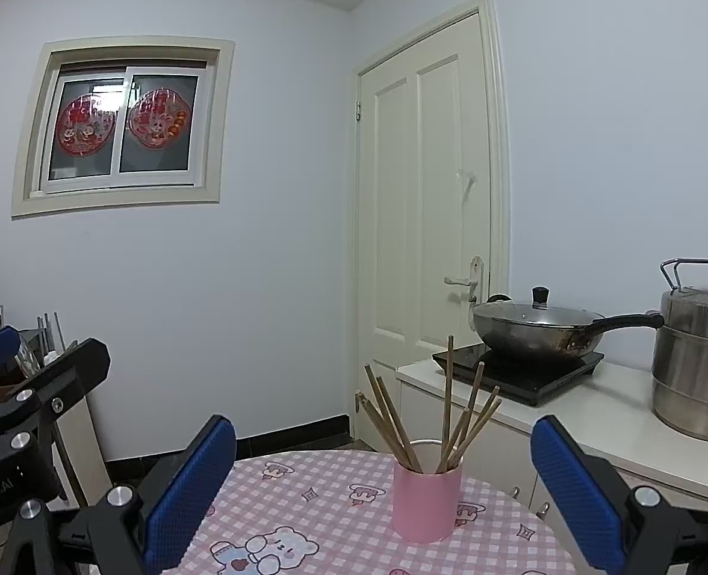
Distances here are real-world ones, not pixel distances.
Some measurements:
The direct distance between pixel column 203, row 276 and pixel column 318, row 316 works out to 25 inches.
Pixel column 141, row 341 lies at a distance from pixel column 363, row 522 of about 57 inches.
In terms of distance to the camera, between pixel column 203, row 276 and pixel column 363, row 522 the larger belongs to pixel column 203, row 276.
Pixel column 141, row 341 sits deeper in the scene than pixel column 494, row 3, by 18 inches.
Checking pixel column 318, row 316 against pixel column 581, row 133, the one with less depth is pixel column 581, row 133.
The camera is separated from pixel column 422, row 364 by 35 inches.
